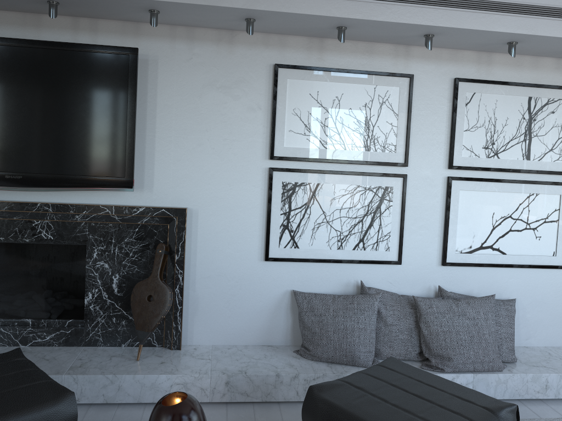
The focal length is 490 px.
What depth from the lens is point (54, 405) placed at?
1.59 meters

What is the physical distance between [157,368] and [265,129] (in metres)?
1.35

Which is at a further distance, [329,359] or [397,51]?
[397,51]

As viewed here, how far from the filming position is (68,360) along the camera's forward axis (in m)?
2.41

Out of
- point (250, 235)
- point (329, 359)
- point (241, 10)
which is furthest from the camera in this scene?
point (250, 235)

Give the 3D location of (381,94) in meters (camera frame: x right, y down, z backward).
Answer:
(0.57, -0.54, -2.73)

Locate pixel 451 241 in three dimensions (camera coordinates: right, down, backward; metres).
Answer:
(1.00, 0.29, -2.83)

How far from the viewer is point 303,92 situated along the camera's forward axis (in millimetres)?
2676

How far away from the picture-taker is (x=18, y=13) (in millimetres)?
2491

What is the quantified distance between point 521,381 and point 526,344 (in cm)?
48

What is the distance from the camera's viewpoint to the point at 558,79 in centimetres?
288

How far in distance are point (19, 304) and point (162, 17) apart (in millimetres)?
1684

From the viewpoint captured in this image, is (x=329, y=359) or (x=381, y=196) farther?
(x=381, y=196)

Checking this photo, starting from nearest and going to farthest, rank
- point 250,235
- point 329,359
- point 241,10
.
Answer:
point 241,10
point 329,359
point 250,235

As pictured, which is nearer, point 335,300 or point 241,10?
point 241,10

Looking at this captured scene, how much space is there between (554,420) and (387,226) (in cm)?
123

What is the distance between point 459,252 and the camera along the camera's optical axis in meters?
2.84

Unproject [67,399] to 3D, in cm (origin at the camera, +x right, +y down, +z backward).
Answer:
(-71, 70, -163)

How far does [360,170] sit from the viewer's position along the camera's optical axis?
2758mm

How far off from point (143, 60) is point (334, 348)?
1.82m

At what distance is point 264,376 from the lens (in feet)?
7.75

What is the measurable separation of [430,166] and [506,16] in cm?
86

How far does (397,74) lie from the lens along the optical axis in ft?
8.96
